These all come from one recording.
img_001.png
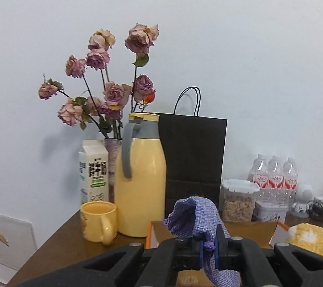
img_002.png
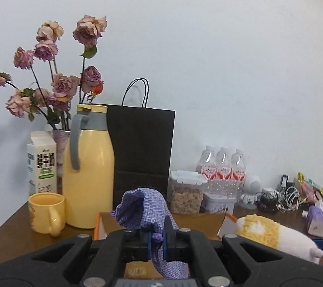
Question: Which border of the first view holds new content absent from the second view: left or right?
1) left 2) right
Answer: 1)

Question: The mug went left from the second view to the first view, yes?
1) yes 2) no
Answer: 2)

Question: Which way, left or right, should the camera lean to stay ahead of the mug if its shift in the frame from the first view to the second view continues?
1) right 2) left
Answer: 2)

